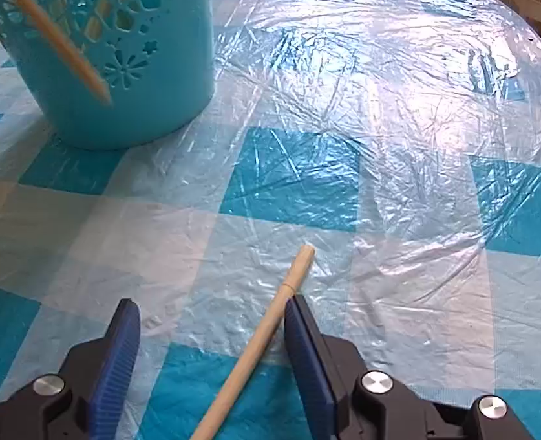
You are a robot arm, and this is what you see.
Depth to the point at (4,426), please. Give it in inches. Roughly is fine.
2 inches
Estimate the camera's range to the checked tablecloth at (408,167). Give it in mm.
171 millimetres
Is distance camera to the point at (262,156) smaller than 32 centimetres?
yes
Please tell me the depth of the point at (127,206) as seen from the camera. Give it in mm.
161 millimetres
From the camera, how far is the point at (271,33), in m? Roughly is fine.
0.25 metres
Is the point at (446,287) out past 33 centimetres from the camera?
no
